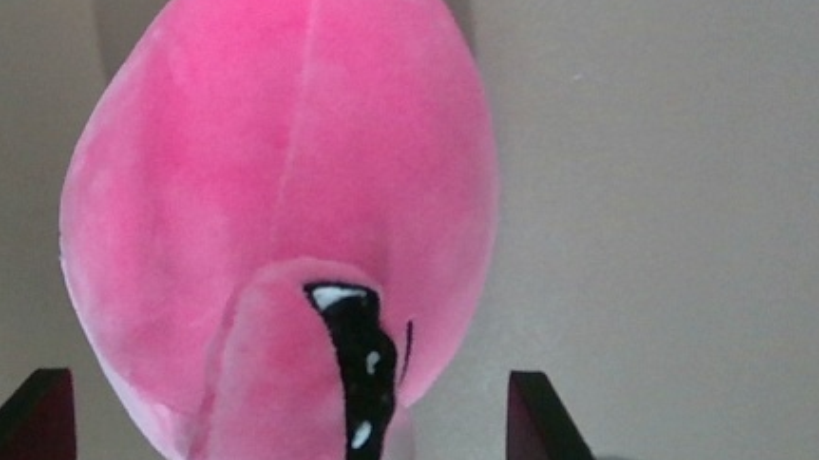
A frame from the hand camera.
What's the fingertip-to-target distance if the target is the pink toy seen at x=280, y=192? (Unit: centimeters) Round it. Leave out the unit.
5
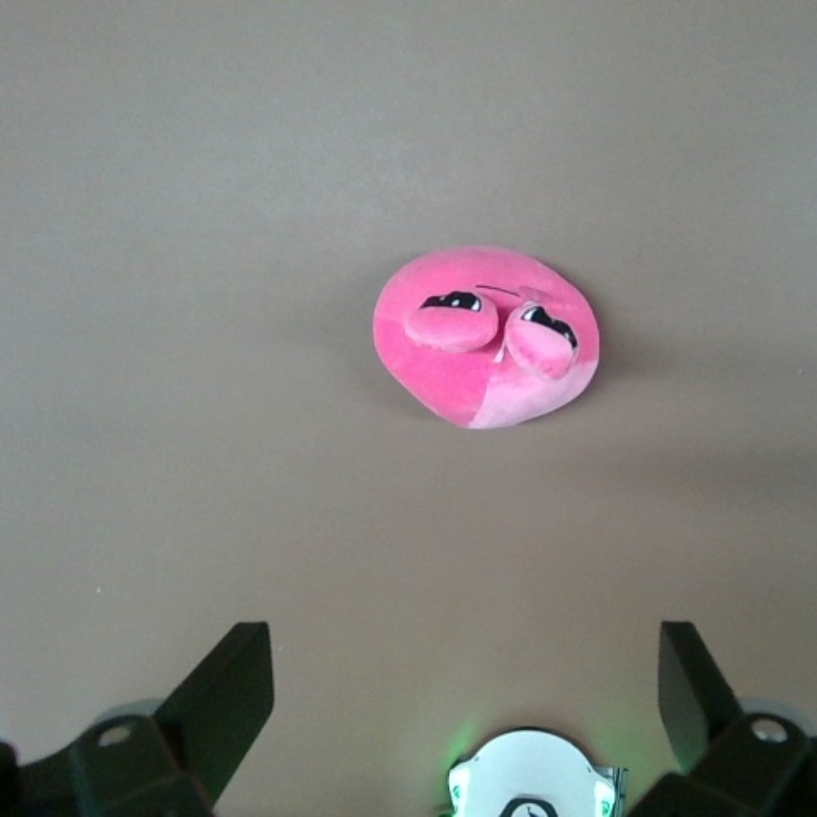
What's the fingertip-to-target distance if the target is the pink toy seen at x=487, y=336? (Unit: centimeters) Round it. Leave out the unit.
29
